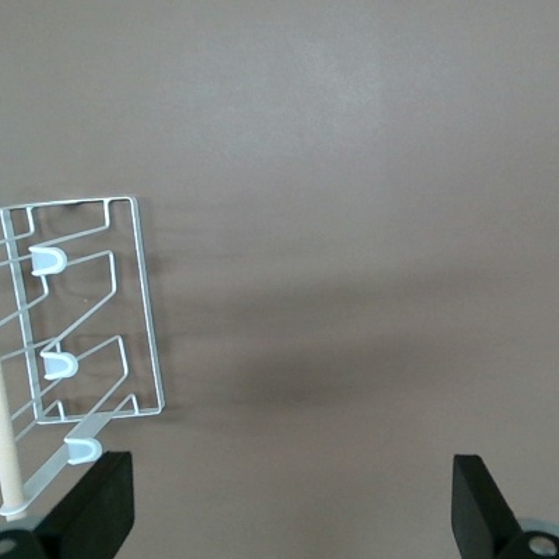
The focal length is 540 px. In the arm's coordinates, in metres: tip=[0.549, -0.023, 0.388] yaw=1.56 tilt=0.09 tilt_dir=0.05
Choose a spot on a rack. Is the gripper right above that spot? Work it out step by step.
Rack: at (88, 313)
Going straight down, the gripper lands at: (317, 250)
Offset right in the picture ≈ -0.232 m
Offset up in the picture ≈ -0.058 m
Picture right, in the arm's axes = (cos(yaw), sin(yaw)) = (cos(1.56), sin(1.56)) = (0.011, 1.000)
Picture up, in the arm's axes = (-sin(yaw), cos(yaw)) = (-1.000, 0.011)
Move = offset right × picture right + offset up × picture up = -0.232 × (0.011, 1.000) + (-0.058) × (-1.000, 0.011) = (0.055, -0.233) m
New position = tip + move = (0.549, -0.023) + (0.055, -0.233) = (0.604, -0.256) m
Distance to move = √(0.055² + (-0.233)²) = 0.239 m
Lined up (within 0.02 m)? 0.239 ≥ 0.02, so no
